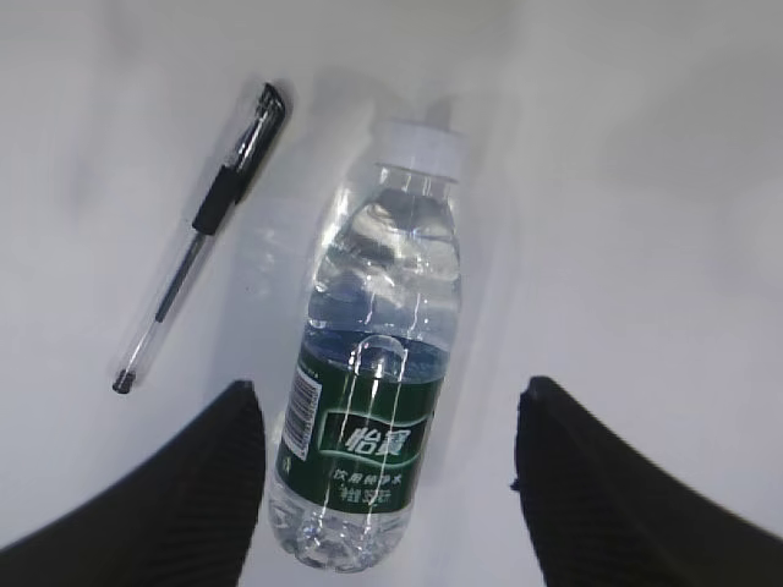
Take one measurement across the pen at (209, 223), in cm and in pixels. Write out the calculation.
Real size ≈ 14.7 cm
Opposite edges: (120, 392), (278, 94)
Size in pixels = sqrt((278 - 120)^2 + (392 - 94)^2) = 337 px
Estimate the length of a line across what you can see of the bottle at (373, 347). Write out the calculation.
Real size ≈ 5.6 cm
Opposite edges: (305, 330), (445, 365)
Size in pixels = sqrt((445 - 305)^2 + (365 - 330)^2) = 144 px
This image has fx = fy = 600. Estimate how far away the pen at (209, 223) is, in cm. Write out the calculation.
Depth = focal length * real size / size in pixels = 600 * 14.7 / 337 = 26.2 cm
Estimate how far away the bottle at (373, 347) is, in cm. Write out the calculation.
Depth = focal length * real size / size in pixels = 600 * 5.6 / 144 = 23.3 cm
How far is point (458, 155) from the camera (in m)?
0.225
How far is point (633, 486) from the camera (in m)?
0.080
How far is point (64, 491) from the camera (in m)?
0.283
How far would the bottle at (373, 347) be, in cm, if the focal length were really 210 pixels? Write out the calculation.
Depth = focal length * real size / size in pixels = 210 * 5.6 / 144 = 8.2 cm
